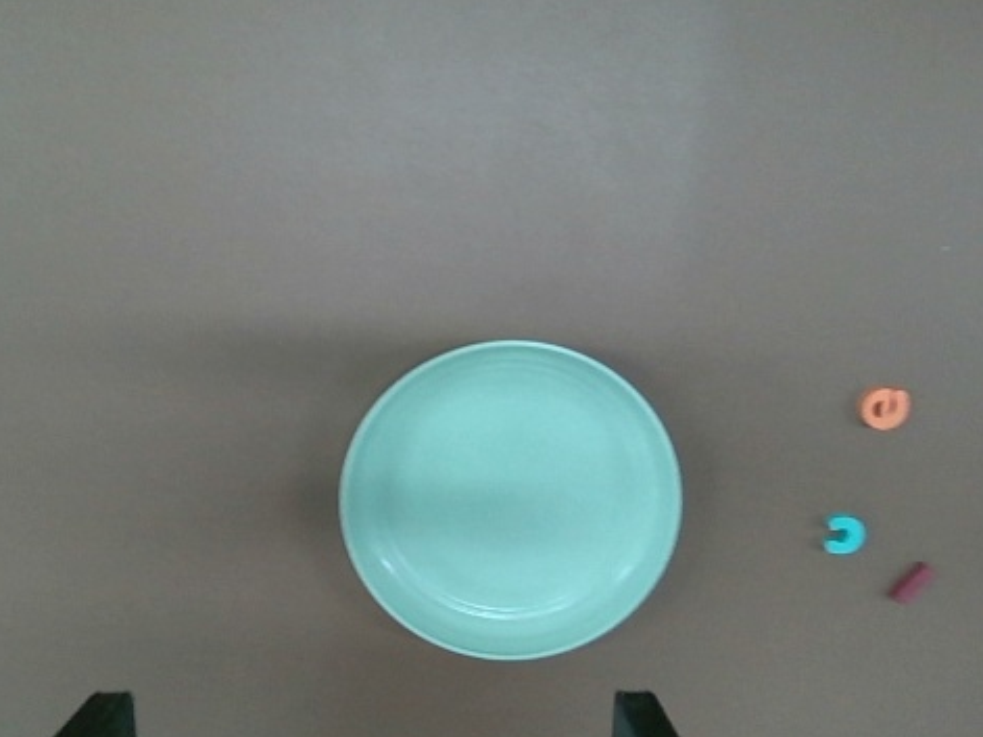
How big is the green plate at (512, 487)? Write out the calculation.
Real size ≈ 19.8 cm
Opposite edges: (341, 500), (681, 500)
Apparent size = 681 − 341 = 340 px
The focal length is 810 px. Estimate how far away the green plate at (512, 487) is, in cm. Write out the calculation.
Distance from the camera = focal length × real size / apparent size = 810 × 19.8 / 340 = 47.2 cm
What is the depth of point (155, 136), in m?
0.456
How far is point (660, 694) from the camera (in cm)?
52.5
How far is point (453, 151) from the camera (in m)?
0.453
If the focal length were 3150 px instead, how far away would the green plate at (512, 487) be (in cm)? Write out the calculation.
Distance from the camera = focal length × real size / apparent size = 3150 × 19.8 / 340 = 183.4 cm
